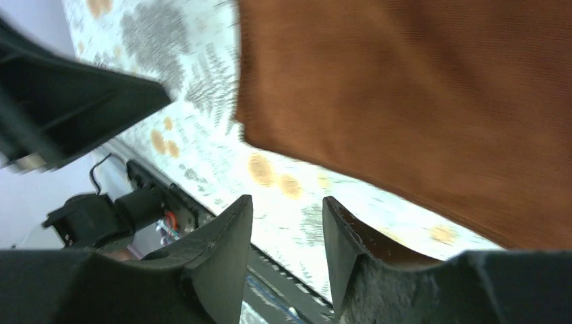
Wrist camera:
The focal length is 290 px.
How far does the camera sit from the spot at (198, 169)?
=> 39.7cm
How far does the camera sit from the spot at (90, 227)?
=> 39.0cm
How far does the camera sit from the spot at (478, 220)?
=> 18.4cm
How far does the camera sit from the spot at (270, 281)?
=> 38.3cm
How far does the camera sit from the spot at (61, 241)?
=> 37.6cm
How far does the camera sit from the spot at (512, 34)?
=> 14.3cm
